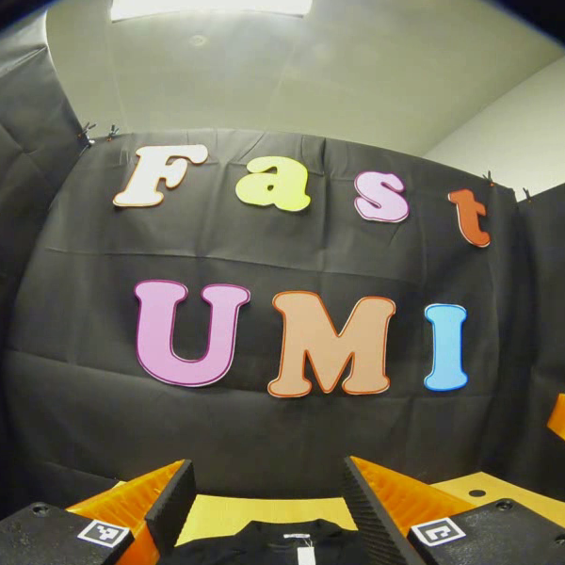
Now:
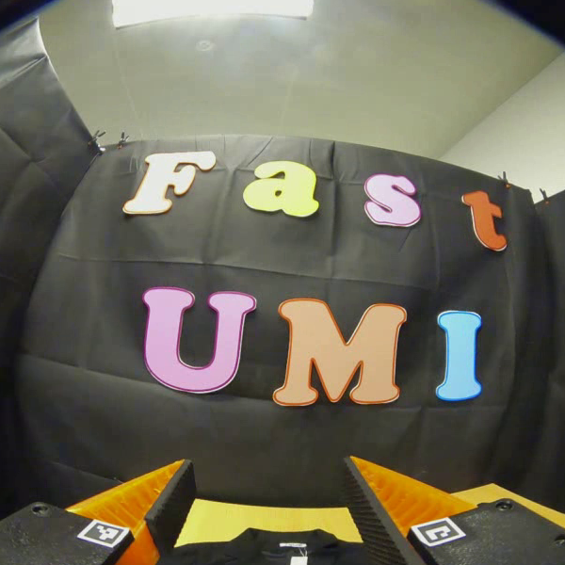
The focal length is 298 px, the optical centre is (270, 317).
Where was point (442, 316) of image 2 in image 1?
[429, 309]
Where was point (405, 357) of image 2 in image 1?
[394, 349]
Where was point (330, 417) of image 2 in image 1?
[323, 408]
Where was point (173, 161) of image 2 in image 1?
[165, 154]
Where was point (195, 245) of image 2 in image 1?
[187, 238]
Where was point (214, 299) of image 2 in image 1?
[207, 292]
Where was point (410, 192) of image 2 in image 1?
[398, 189]
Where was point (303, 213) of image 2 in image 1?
[295, 207]
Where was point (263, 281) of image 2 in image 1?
[255, 274]
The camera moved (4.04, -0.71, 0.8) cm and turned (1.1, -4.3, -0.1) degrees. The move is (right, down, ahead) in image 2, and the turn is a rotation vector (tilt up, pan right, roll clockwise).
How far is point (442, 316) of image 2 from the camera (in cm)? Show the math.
Match in image 1: (429, 309)
Lens distortion: too large to triangulate
Estimated depth ≈ 73.5 cm
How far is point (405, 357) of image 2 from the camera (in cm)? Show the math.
Match in image 1: (394, 349)
Lens distortion: too large to triangulate
Estimated depth ≈ 73.8 cm
